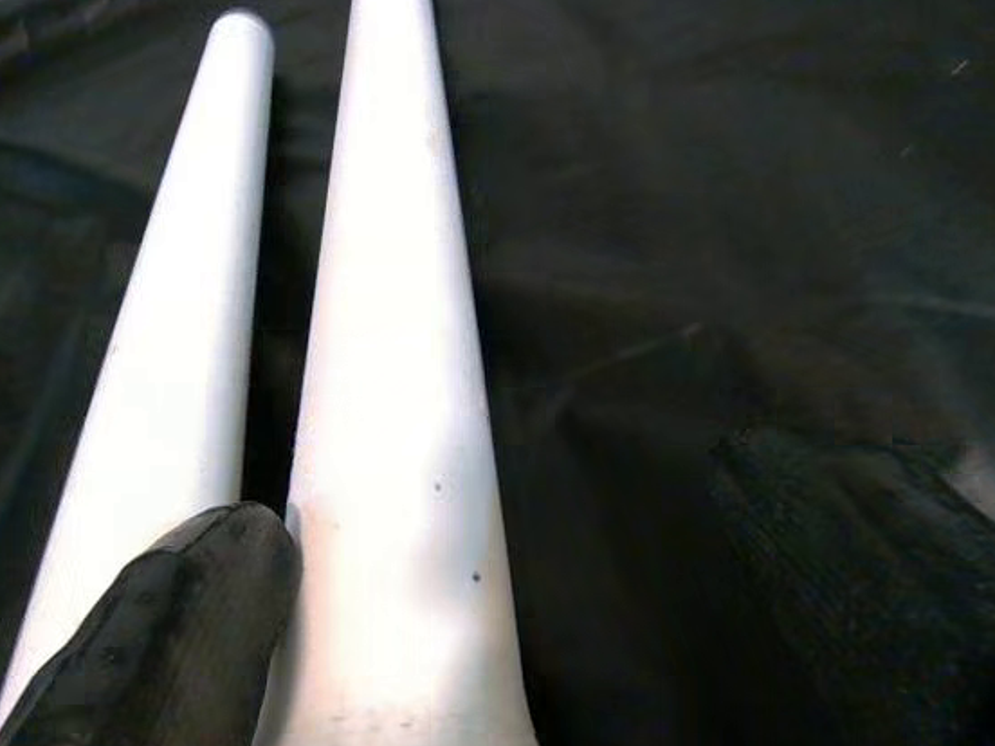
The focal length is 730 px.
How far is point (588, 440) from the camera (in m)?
0.142
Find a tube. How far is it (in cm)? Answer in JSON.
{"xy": [161, 444], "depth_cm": 13.5}
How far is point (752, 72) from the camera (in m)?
0.219
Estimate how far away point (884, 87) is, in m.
0.202
